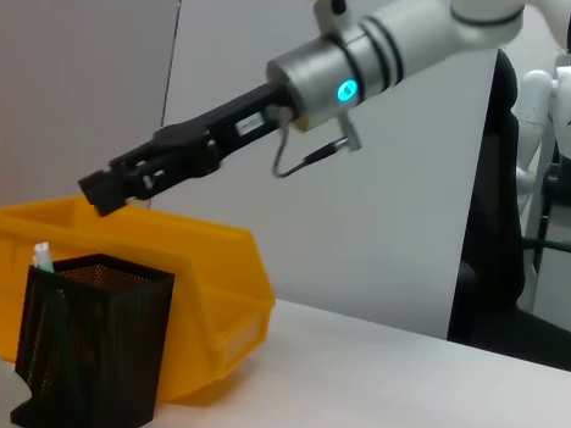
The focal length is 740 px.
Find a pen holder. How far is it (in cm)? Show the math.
Pixel: (96, 342)
Endpoints: (19, 339), (161, 359)
Apparent span = √((161 - 19)² + (359 - 339)²) = 143 px
Real span ≈ 9.6 cm
Distance = focal length × real span / apparent span = 740 × 9.6 / 143 = 49.7 cm
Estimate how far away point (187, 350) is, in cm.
55.6
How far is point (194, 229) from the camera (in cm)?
68.1
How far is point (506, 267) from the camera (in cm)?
200.6
